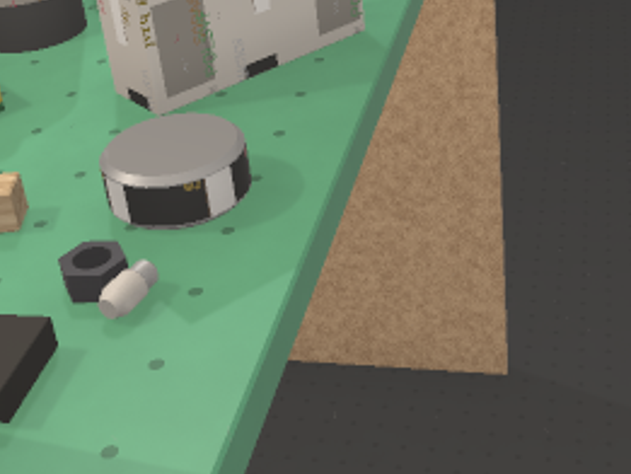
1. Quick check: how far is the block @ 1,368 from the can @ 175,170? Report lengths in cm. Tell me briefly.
Looks like 15.6 centimeters.
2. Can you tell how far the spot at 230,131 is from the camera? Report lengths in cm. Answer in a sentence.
The camera is 64.1 centimeters from the spot at 230,131.
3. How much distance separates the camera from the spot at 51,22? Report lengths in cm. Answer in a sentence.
That's 87.5 centimeters.
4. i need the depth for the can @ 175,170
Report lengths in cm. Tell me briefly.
Roughly 60.9 centimeters from the viewpoint.
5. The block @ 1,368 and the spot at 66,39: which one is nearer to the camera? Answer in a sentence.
The block @ 1,368 is closer.
